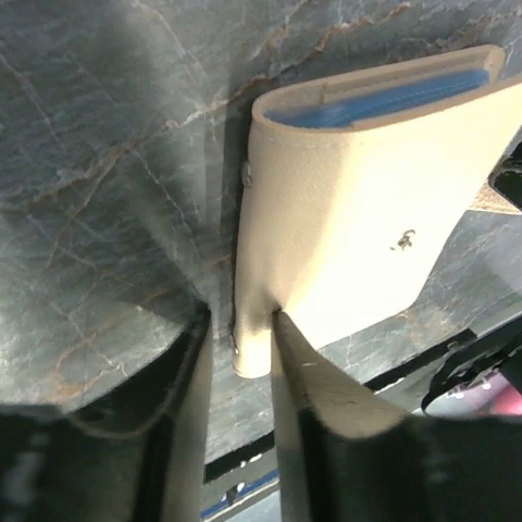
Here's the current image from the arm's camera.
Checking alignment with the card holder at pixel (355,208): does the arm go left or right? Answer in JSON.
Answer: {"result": "right"}
